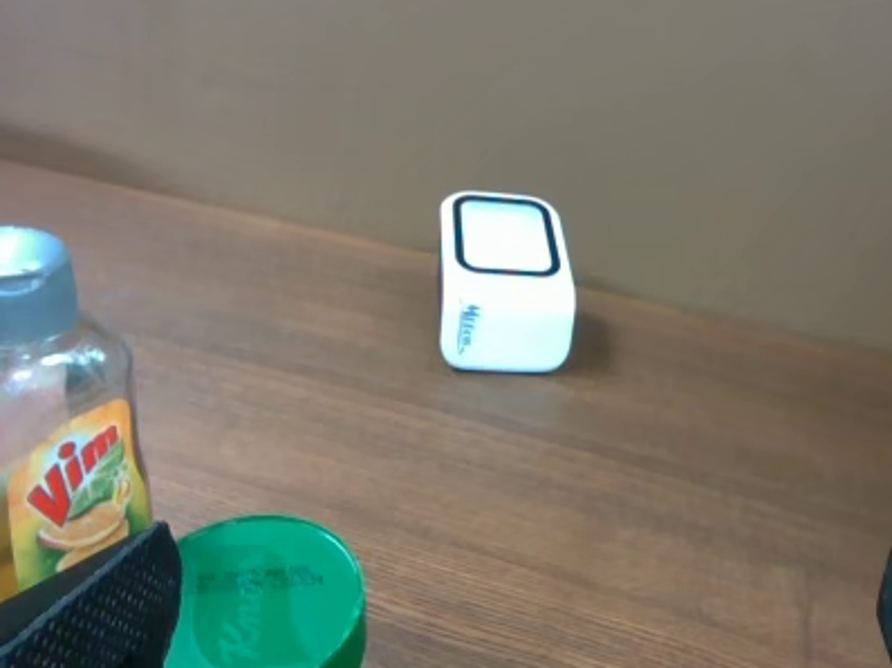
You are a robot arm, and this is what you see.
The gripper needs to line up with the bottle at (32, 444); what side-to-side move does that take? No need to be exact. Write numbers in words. Left fifteen centimetres.
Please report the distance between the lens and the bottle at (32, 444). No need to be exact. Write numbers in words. Twenty-one centimetres.
